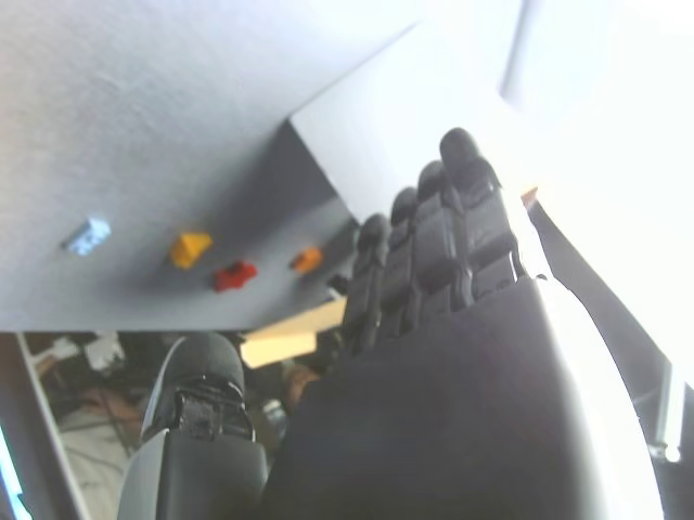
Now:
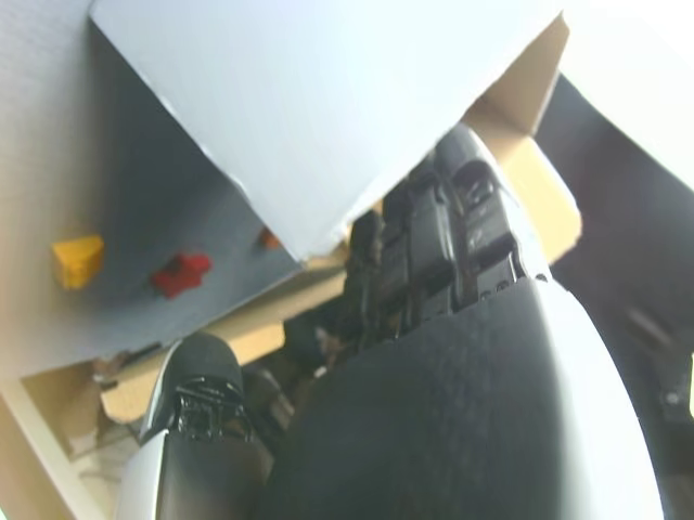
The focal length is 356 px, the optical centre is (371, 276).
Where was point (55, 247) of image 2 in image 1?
[184, 236]
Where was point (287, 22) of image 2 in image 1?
[405, 158]
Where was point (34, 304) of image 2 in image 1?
[141, 274]
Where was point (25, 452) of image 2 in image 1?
[33, 408]
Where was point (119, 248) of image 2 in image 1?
[212, 247]
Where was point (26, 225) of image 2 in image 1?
[179, 219]
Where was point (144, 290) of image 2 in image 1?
[204, 283]
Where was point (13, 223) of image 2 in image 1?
[174, 215]
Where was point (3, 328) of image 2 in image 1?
[112, 287]
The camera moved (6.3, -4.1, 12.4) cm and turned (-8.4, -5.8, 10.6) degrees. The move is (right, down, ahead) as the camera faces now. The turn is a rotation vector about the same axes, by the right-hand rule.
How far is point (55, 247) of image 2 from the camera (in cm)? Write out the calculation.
Same point in image 1: (184, 236)
Lens distortion: small
Corrected for the turn = (184, 236) rotated by (8.4, 5.8, -10.6) degrees = (216, 217)
Parallax in x = 216 - 55 = 161 px
Pixels from centre = 216 - 371 = -155 px
Depth = (focal length * move right - pixels from centre * move ahead) / parallax = (356 * 6.3 - (-155) * 12.4) / 161 = (2242.8 - (-1922)) / 161 = 4164.8 / 161 = 25.9 cm
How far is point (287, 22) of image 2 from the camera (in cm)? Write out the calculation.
Same point in image 1: (405, 158)
Lens distortion: small
Corrected for the turn = (405, 158) rotated by (8.4, 5.8, -10.6) degrees = (416, 87)
Parallax in x = 416 - 287 = 129 px
Pixels from centre = 416 - 371 = 45 px
Depth = (focal length * move right - pixels from centre * move ahead) / parallax = (356 * 6.3 - 45 * 12.4) / 129 = (2242.8 - 558) / 129 = 1684.8 / 129 = 13.1 cm
